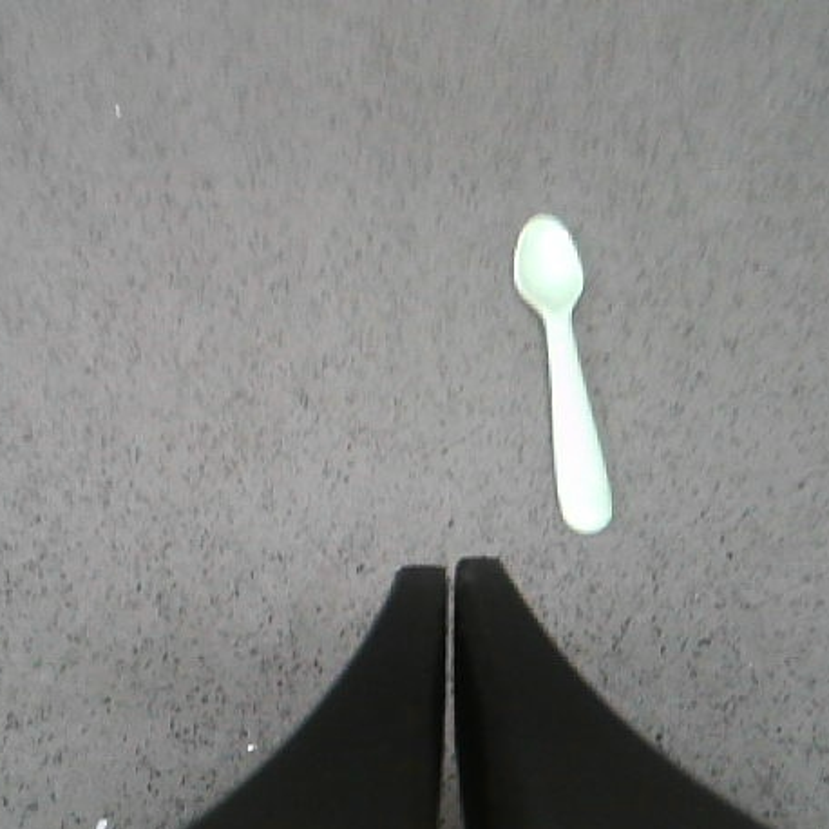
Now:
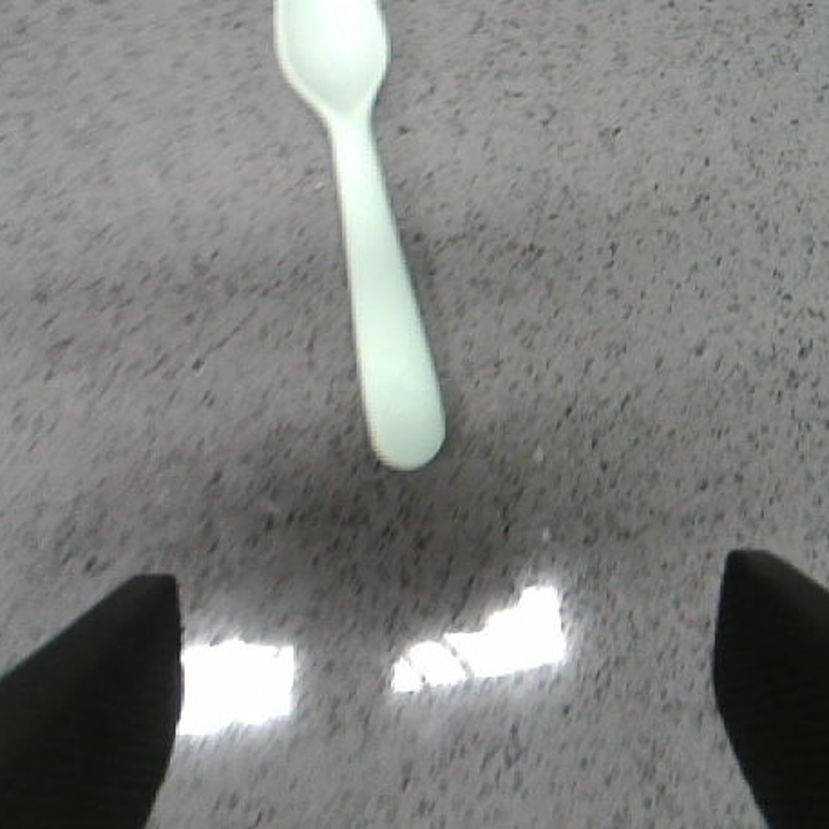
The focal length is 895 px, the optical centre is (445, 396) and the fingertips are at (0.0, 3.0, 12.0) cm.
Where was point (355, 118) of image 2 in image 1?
[561, 317]
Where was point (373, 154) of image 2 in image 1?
[572, 339]
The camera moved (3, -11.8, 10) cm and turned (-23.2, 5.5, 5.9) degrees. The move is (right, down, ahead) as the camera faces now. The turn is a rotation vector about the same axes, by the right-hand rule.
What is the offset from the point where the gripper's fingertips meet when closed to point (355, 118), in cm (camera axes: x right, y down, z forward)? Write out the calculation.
Same point in image 1: (561, 317)
Lens distortion: small
Corrected for the turn = (561, 317) rotated by (23.2, -5.5, -5.9) degrees = (453, -91)
Disparity in y = -91 - 118 = -209 px
Pixels from centre = -91 - 396 = -487 px
Depth = (focal length · move down - pixels from centre · move ahead) / disparity = (895 · (-11.8) - (-487) · 10) / (-209) = (-10561 - (-4870)) / (-209) = -5691 / (-209) = 27.2 cm
Right of the camera = (x - centre x) · depth / focal length = (355 - 445) · 27.2 / 895 = -2.7 cm
Down from the camera = (y - centre y) · depth / focal length = (118 - 396) · 27.2 / 895 = -8.4 cm
From the fingertips = (right, down, depth) - fingertips = (-2.7, -8.4, 27.2) - (0.0, 3.0, 12.0) = (-2.7, -11.4, 15.2) cm
Would the fingertips close on that exact spot? no
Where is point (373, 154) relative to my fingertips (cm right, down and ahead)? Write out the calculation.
Same point in image 1: (572, 339)
Lens distortion: small
Corrected for the turn = (572, 339) rotated by (23.2, -5.5, -5.9) degrees = (467, -64)
Disparity in y = -64 - 154 = -218 px
Pixels from centre = -64 - 396 = -460 px
Depth = (focal length · move down - pixels from centre · move ahead) / disparity = (895 · (-11.8) - (-460) · 10) / (-218) = (-10561 - (-4600)) / (-218) = -5961 / (-218) = 27.3 cm
Right of the camera = (x - centre x) · depth / focal length = (373 - 445) · 27.3 / 895 = -2.2 cm
Down from the camera = (y - centre y) · depth / focal length = (154 - 396) · 27.3 / 895 = -7.4 cm
From the fingertips = (right, down, depth) - fingertips = (-2.2, -7.4, 27.3) - (0.0, 3.0, 12.0) = (-2.2, -10.4, 15.3) cm
Would the fingertips close on that exact spot? no
